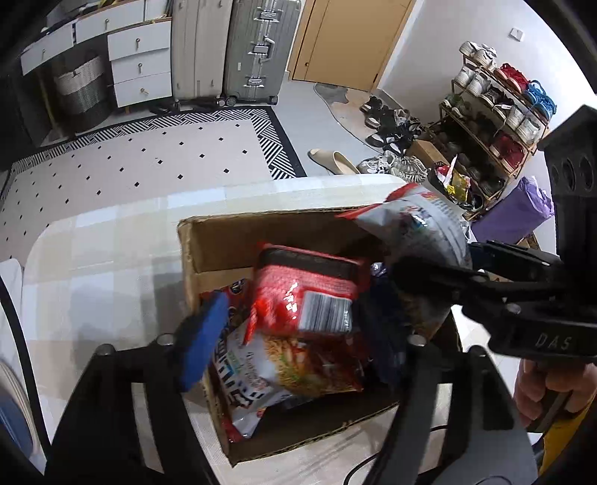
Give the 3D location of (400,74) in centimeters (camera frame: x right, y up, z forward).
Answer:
(122.9, 185.2, 191.8)

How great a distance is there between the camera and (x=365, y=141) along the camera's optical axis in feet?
4.997

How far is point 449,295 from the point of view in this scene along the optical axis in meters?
0.093

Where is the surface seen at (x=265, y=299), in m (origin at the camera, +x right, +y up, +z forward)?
(-0.015, -0.035, 0.123)

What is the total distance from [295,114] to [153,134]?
3.275ft

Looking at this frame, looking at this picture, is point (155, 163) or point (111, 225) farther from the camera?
point (155, 163)

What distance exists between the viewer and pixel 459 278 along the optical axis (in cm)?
8.9

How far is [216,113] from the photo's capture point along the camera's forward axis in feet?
4.328

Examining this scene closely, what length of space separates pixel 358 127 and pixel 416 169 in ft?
2.064

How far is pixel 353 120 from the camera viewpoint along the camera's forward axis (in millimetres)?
1682

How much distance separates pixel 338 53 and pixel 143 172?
2088 millimetres

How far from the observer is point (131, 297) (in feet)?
0.670

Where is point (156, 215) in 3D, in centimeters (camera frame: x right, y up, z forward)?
(-18.2, 2.7, 26.5)

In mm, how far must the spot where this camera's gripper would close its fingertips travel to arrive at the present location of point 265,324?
24

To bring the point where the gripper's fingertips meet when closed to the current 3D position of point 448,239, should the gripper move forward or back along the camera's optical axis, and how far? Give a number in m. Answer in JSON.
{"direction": "back", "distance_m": 0.027}

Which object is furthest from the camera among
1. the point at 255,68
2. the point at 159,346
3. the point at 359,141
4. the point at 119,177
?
the point at 359,141

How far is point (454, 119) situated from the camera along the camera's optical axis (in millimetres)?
1250

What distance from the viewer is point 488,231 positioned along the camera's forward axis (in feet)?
3.937

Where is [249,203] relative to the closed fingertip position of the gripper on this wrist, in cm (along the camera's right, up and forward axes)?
(-6.1, 8.1, 18.7)

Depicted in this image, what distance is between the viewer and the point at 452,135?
1400 millimetres

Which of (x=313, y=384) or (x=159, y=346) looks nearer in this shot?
(x=159, y=346)

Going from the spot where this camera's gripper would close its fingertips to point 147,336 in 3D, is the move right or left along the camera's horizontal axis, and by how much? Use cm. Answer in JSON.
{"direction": "left", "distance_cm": 15.4}

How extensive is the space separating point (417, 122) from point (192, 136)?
73.33 inches

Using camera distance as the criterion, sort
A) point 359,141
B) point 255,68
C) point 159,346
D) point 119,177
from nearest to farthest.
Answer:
point 159,346
point 119,177
point 255,68
point 359,141

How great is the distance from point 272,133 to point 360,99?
140.3cm

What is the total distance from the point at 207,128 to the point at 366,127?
1246 millimetres

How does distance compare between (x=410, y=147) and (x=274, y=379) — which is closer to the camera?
(x=274, y=379)
